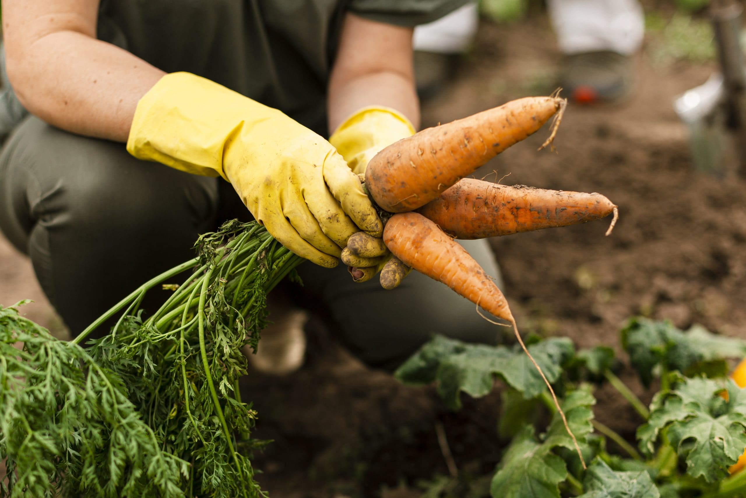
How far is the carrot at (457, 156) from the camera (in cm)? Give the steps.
Edge pixels: (370, 193), (560, 98)
Real size: about 17.1 cm
Size in pixels = sqrt((560 - 370)^2 + (193 - 98)^2) = 212 px
Focal length: about 1230 px
Depth = focal length * real size / size in pixels = 1230 * 17.1 / 212 = 99.2 cm
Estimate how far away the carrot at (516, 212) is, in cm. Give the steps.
Edge pixels: (417, 209), (616, 209)
Real size: about 16.4 cm
Size in pixels = 616 - 417 = 199 px
Depth = focal length * real size / size in pixels = 1230 * 16.4 / 199 = 101.4 cm
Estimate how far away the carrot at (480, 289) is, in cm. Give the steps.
Edge pixels: (383, 233), (583, 458)
Real size: about 24.7 cm
Size in pixels = sqrt((583 - 383)^2 + (458 - 233)^2) = 301 px
Depth = focal length * real size / size in pixels = 1230 * 24.7 / 301 = 100.9 cm
